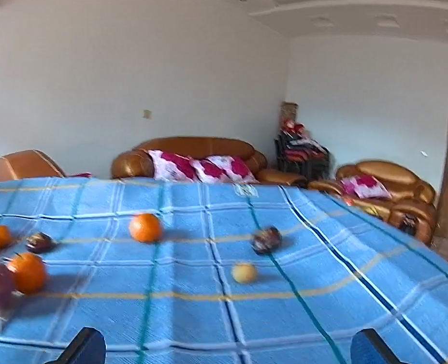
**Compared with the spot at (428, 54), is the spot at (11, 194) closer to the camera? Reply YES or NO.**
YES

**Give me the depth of the spot at (339, 145). [metres]**
Its depth is about 4.16 m.

**Can you tell me which is farther away, the spot at (113, 21) or the spot at (146, 77)?**
The spot at (146, 77) is further.

**Give me the range from the camera to the spot at (56, 348). [metres]**
Close to 0.18 m.

**Measure the spot at (146, 77) to the spot at (11, 194), straight line. [metres]**
Around 2.76 m.

**Is the spot at (391, 242) out past 0.5 m from the camera? Reply YES or NO.**
NO

**Please determine how far apart the spot at (428, 54) and the spot at (56, 348) are. [metres]**
Around 4.72 m.

**Give an estimate of the distance between the spot at (339, 145) and the spot at (113, 21). [metres]**
Approximately 3.39 m.

